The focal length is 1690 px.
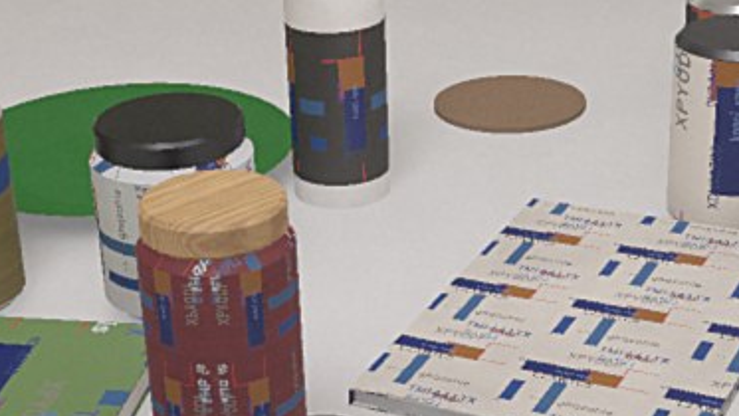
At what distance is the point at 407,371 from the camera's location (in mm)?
821

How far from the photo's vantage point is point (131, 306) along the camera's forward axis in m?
0.892

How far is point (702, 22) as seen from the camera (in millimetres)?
973

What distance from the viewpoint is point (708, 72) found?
934 mm

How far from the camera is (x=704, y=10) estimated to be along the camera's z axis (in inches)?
39.73

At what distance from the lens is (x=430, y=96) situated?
1.200 metres

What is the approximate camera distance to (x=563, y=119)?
3.730 feet
